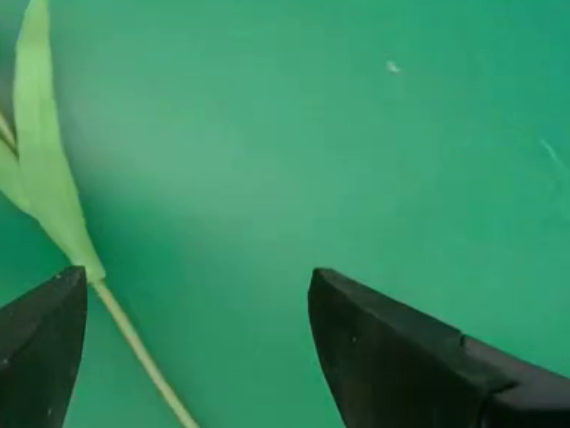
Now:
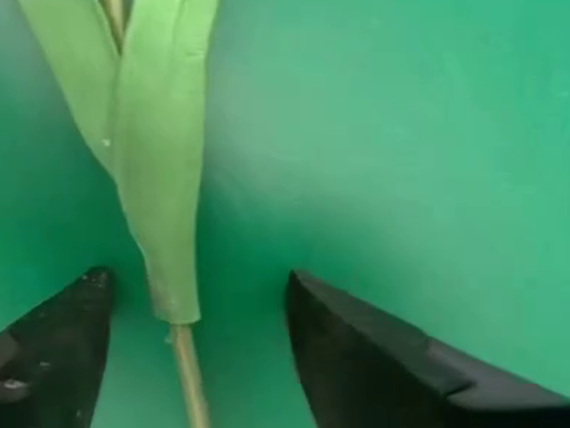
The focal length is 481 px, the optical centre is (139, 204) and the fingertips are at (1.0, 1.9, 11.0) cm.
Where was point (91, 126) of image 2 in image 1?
[16, 194]
